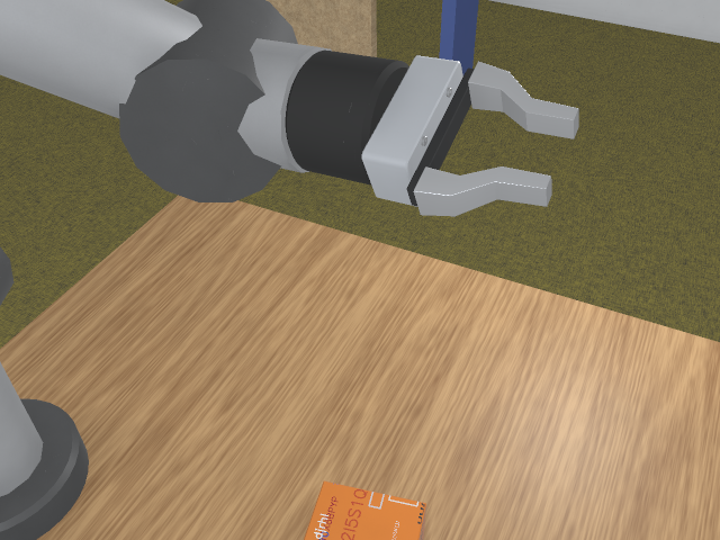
Question: So how far away from us is pixel x=702, y=476 in this picture?
[1] 323.6 centimeters
[2] 99.9 centimeters
[3] 179.8 centimeters
[4] 55.5 centimeters
Answer: [4] 55.5 centimeters

Question: Depth reading at pixel x=42, y=404?
[1] 117.3 centimeters
[2] 57.8 centimeters
Answer: [2] 57.8 centimeters

Question: Estimate, in the real 3D scene, the distance from pixel x=17, y=483 to pixel x=702, y=476.
[1] 24.5 centimeters
[2] 11.6 centimeters
[3] 109.1 centimeters
[4] 51.7 centimeters
Answer: [4] 51.7 centimeters

Question: Which is the far one, pixel x=266, y=131 or pixel x=82, y=466?
[1] pixel x=82, y=466
[2] pixel x=266, y=131
Answer: [1] pixel x=82, y=466

Question: distance camera pixel x=236, y=521
[1] 53.5 centimeters
[2] 25.8 centimeters
Answer: [1] 53.5 centimeters

Question: Roughly how far is pixel x=217, y=492 from pixel x=236, y=521 in the actual scene?
[1] 6.2 centimeters
[2] 1.5 centimeters
[3] 3.1 centimeters
[4] 12.4 centimeters
Answer: [3] 3.1 centimeters

Question: How far is pixel x=217, y=492 from where the picture was taken?
[1] 155.8 centimeters
[2] 55.4 centimeters
[3] 92.9 centimeters
Answer: [2] 55.4 centimeters

